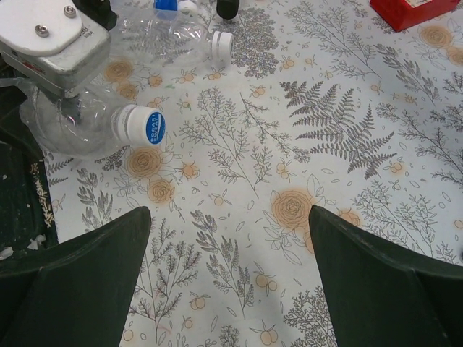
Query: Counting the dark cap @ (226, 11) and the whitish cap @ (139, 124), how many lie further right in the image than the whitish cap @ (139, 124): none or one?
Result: one
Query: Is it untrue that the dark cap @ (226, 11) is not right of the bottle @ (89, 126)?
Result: yes
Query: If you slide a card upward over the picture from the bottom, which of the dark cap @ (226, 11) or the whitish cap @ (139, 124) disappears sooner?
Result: the whitish cap
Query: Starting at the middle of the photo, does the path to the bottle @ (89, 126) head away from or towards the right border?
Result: away from
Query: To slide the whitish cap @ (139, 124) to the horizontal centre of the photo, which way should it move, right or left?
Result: right
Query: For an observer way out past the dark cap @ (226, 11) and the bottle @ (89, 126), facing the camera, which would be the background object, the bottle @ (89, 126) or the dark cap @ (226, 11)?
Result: the bottle
